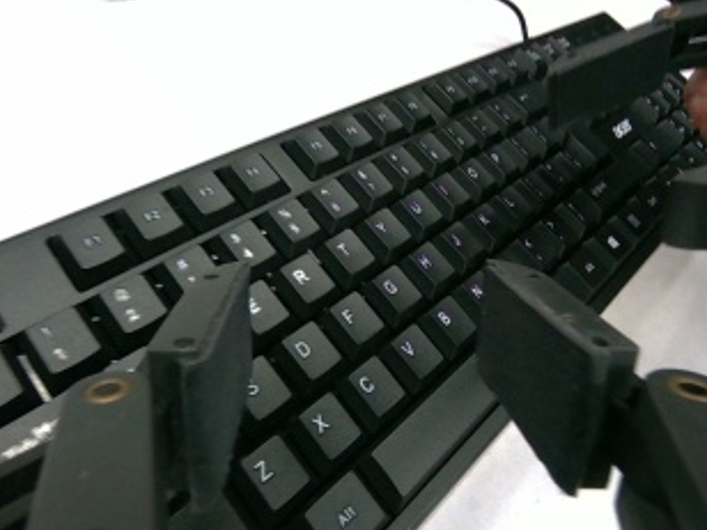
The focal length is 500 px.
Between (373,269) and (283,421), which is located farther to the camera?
(373,269)

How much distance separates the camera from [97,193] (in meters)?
0.168

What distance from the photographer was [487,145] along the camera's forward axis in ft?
0.745

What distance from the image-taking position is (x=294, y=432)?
0.131 metres

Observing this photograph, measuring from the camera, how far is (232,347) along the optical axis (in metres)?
0.086

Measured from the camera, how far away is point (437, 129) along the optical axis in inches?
8.67

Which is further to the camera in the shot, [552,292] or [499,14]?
[499,14]

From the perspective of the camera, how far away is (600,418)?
71 millimetres

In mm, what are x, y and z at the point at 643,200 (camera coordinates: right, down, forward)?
(139, -31, 246)

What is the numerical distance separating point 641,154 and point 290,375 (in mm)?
232

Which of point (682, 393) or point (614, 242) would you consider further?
point (614, 242)

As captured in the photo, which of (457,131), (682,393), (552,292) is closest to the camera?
(682,393)

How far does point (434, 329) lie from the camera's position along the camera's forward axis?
16.3 centimetres

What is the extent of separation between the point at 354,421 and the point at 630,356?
0.285 ft

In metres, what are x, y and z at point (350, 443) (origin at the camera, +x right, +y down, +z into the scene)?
(-0.001, 0.048, 0.133)

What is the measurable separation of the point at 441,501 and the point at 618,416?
0.099 m

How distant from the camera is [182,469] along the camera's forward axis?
0.071m

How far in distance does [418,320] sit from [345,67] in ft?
0.497

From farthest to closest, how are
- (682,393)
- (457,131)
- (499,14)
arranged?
(499,14) → (457,131) → (682,393)

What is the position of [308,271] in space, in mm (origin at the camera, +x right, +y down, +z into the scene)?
(-14, 2, 155)

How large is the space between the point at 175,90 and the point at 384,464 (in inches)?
6.63

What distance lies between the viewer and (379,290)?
161 mm

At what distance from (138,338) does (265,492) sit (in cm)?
5.1
